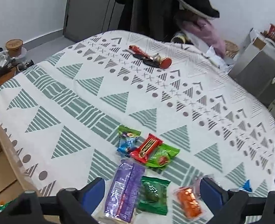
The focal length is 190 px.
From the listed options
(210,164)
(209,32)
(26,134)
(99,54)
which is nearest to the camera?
(26,134)

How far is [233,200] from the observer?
7.7 cm

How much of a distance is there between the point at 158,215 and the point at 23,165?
24.5cm

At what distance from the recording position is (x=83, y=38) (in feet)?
4.971

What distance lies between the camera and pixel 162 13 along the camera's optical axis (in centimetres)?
68.5

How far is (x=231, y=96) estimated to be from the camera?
0.585 metres

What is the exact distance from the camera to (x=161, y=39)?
2.318ft

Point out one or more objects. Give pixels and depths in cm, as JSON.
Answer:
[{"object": "open cardboard box", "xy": [8, 151], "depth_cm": 19.7}, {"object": "light green packet", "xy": [162, 156], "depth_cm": 32.9}, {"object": "orange packet", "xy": [189, 201], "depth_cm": 27.4}, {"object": "long purple packet", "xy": [124, 191], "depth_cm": 26.0}, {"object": "bed cover", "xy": [95, 98], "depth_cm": 43.3}, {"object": "blue sweet", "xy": [126, 145], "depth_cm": 33.7}]

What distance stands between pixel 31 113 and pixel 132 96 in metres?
0.242

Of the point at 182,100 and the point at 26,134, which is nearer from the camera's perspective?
the point at 26,134

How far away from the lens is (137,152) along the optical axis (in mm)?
339

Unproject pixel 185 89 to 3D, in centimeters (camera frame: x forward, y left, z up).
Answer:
(54.2, -13.9, 6.9)

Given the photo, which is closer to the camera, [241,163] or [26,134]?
[26,134]

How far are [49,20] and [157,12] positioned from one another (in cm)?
112.5

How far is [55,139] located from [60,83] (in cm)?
16.9

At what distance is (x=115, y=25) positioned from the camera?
4.287 ft

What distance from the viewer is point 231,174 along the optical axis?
358 mm

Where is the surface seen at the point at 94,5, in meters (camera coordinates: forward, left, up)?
(1.296, 0.353, 0.853)
